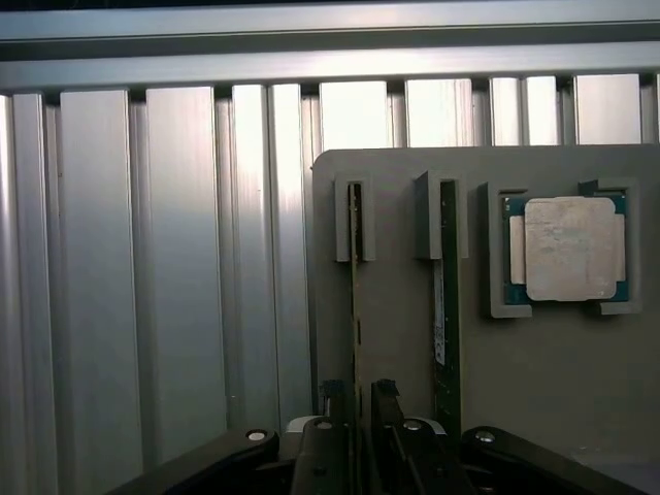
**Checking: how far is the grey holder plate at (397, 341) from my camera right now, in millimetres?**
180 millimetres

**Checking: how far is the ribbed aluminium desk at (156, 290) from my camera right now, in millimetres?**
186 millimetres

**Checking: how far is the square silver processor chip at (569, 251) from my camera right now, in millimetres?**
167 millimetres

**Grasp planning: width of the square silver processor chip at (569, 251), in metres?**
0.04 metres

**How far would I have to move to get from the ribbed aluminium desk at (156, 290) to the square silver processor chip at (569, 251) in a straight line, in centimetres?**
18 centimetres

